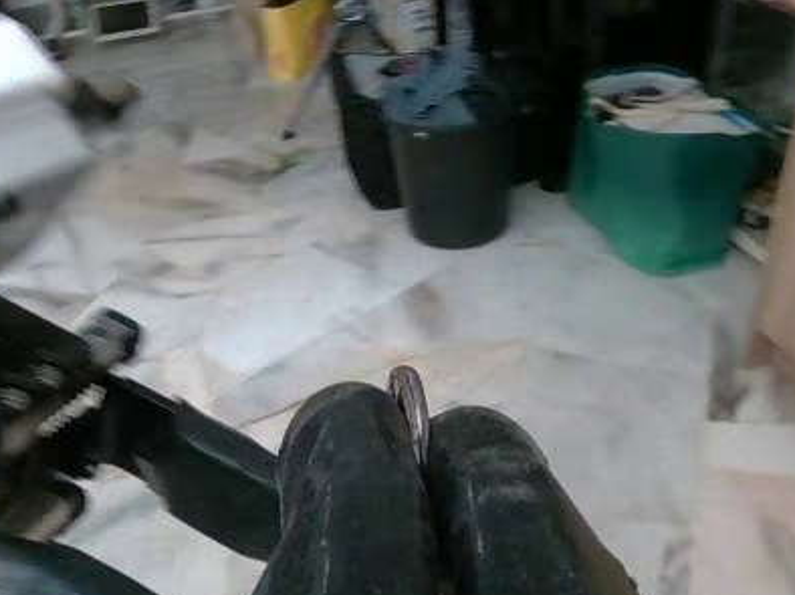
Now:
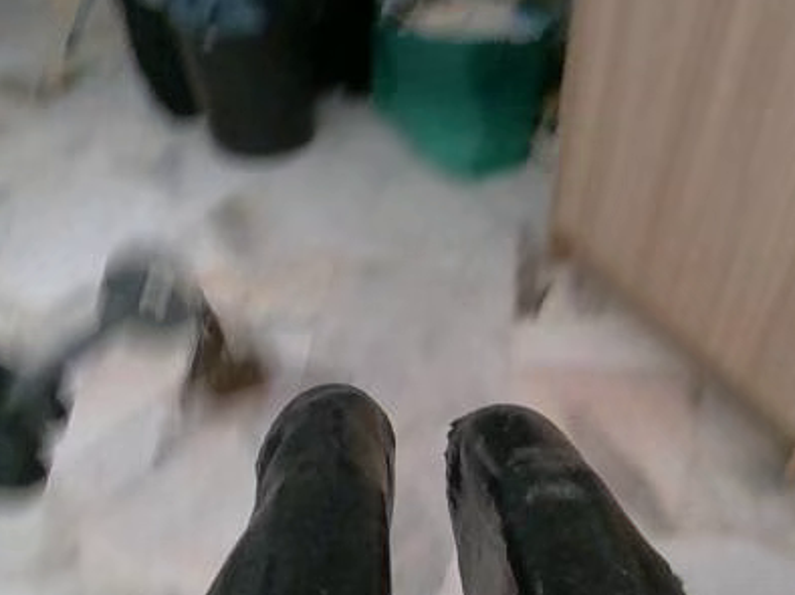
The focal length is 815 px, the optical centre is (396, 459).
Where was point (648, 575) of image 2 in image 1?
on the gripper
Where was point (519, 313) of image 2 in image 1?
[712, 414]
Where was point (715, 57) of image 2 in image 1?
out of view
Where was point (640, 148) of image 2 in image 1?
out of view
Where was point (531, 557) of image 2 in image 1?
on the gripper
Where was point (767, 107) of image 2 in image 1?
out of view
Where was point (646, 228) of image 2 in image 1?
out of view
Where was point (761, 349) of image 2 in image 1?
out of view
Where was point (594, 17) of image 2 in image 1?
out of view
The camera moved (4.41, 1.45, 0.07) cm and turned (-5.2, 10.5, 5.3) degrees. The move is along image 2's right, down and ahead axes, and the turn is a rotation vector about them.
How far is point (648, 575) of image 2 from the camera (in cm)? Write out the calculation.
Same point in image 1: it moves with the camera, so can't triangulate
Depth ≈ 6.6 cm
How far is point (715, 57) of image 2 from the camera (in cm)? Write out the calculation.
Same point in image 1: out of view, so can't triangulate
Depth ≈ 94.3 cm
